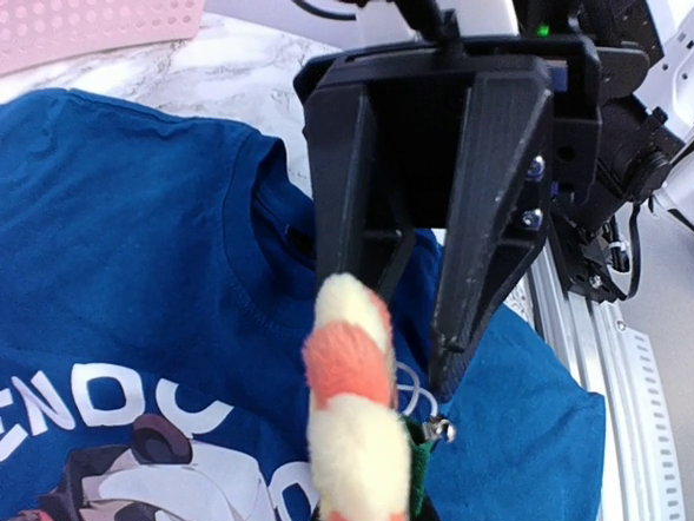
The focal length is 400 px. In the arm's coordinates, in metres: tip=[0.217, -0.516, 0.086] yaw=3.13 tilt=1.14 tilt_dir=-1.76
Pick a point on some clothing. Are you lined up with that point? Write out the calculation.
Clothing: at (158, 289)
Going straight down, the gripper lands at: (314, 506)
Gap right in the picture ≈ -0.082 m
Gap up in the picture ≈ 0.081 m
Picture right, in the arm's axes = (cos(yaw), sin(yaw)) = (cos(3.13), sin(3.13)) = (-1.000, 0.012)
Picture up, in the arm's axes = (-sin(yaw), cos(yaw)) = (-0.012, -1.000)
Move = gap right * picture right + gap up * picture up = -0.082 * (-1.000, 0.012) + 0.081 * (-0.012, -1.000) = (0.081, -0.082) m
Goal = tip + move = (0.217, -0.516) + (0.081, -0.082) = (0.298, -0.598) m
Length of the move = sqrt(0.081^2 + (-0.082)^2) = 0.115 m
Lined up (within 0.02 m)? 0.115 >= 0.02, so no
